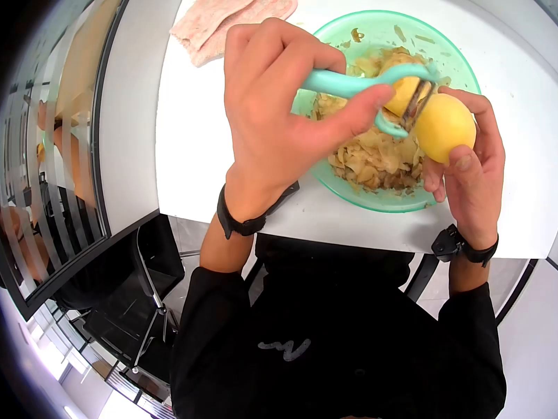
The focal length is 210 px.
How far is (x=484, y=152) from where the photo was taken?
117mm

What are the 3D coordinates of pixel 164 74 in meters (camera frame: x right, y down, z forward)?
(-0.208, -0.227, 0.276)

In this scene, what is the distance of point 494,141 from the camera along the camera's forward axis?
10.3cm

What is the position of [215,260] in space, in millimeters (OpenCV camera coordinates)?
(-97, 75, 306)

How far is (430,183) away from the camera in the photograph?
0.457 ft

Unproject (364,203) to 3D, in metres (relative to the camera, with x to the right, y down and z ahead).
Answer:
(0.090, -0.007, 0.212)

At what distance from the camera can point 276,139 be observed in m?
0.132

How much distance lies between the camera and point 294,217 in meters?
0.319

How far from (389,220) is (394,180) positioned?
88 millimetres

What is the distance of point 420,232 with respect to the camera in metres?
0.283

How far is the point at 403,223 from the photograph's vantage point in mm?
284

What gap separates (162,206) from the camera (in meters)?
0.367

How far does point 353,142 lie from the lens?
8.99 inches

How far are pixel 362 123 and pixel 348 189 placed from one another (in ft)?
0.358
